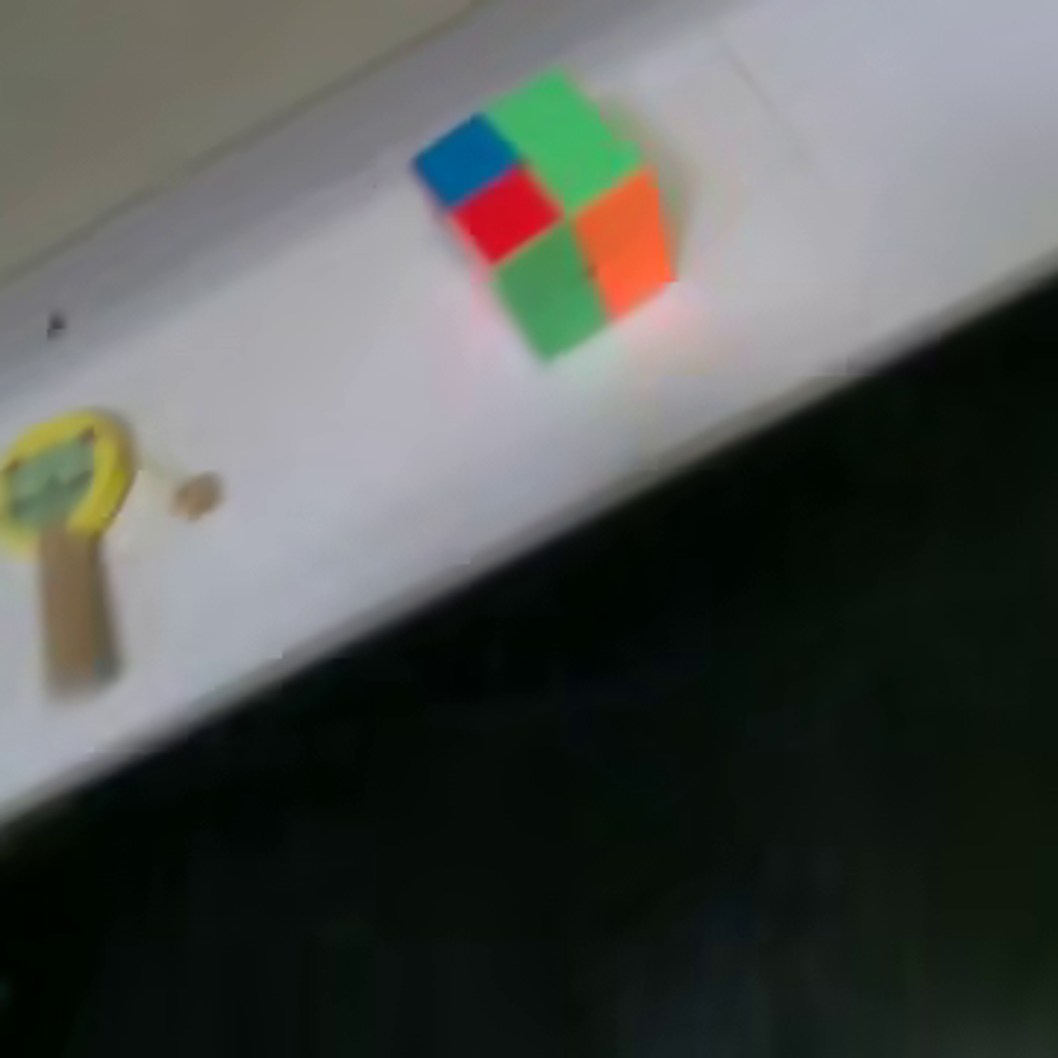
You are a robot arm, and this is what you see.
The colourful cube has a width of 5 centimetres.
